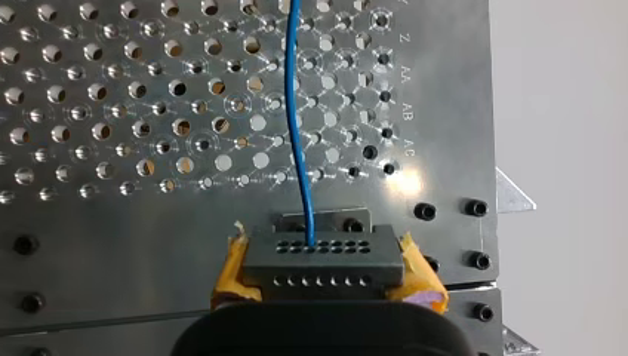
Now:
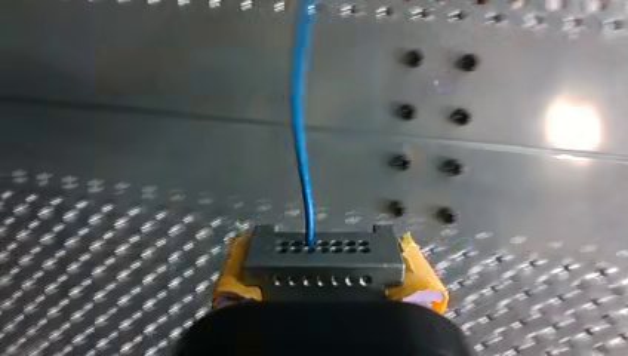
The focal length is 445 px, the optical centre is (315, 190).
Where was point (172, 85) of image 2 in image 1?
out of view
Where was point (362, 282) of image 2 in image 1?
moved
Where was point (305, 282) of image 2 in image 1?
moved
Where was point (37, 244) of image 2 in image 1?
out of view
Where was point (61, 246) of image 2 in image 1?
out of view
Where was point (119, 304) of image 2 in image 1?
out of view
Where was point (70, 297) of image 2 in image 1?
out of view
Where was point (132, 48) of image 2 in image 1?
out of view
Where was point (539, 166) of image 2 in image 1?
[132, 338]
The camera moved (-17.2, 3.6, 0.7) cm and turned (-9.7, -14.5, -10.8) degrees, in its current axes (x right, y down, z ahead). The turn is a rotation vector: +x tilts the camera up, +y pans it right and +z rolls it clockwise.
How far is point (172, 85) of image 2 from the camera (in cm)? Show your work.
Same point in image 1: out of view, so can't triangulate
Depth ≈ 28.4 cm
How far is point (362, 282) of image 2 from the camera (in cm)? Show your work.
Same point in image 1: it moved, so can't triangulate
Depth ≈ 11.5 cm
